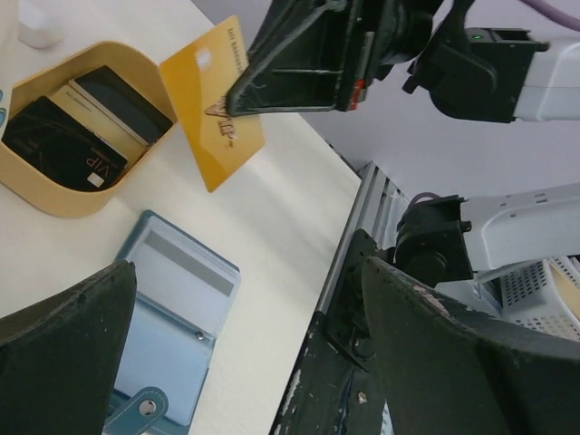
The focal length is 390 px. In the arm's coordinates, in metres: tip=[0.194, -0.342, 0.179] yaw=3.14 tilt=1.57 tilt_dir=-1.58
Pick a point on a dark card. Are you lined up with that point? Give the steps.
Dark card: pixel (55, 144)
Where the gripper would land if lowered vertically: (101, 381)
Error right in the picture ~ -0.081 m
Error up in the picture ~ 0.157 m
Picture right, in the arm's axes = (cos(yaw), sin(yaw)) = (cos(3.14), sin(3.14)) = (-1.000, 0.002)
Picture up, in the arm's axes = (-sin(yaw), cos(yaw)) = (-0.002, -1.000)
Move = error right * picture right + error up * picture up = -0.081 * (-1.000, 0.002) + 0.157 * (-0.002, -1.000) = (0.081, -0.157) m
New position = tip + move = (0.194, -0.342) + (0.081, -0.157) = (0.275, -0.499) m
Distance to move = sqrt(0.081**2 + (-0.157)**2) = 0.177 m
Lined up (within 0.02 m)? 0.177 >= 0.02, so no
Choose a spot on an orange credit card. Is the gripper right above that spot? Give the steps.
Orange credit card: pixel (202, 70)
Where the gripper would land if lowered vertically: (101, 381)
Error right in the picture ~ -0.031 m (measured parallel to the ground, though from here the point appears right of the landing spot)
Error up in the picture ~ 0.101 m
Picture right, in the arm's axes = (cos(yaw), sin(yaw)) = (cos(3.14), sin(3.14)) = (-1.000, 0.002)
Picture up, in the arm's axes = (-sin(yaw), cos(yaw)) = (-0.002, -1.000)
Move = error right * picture right + error up * picture up = -0.031 * (-1.000, 0.002) + 0.101 * (-0.002, -1.000) = (0.031, -0.101) m
New position = tip + move = (0.194, -0.342) + (0.031, -0.101) = (0.225, -0.443) m
Distance to move = sqrt(0.031**2 + (-0.101)**2) = 0.106 m
Lined up (within 0.02 m)? 0.106 >= 0.02, so no
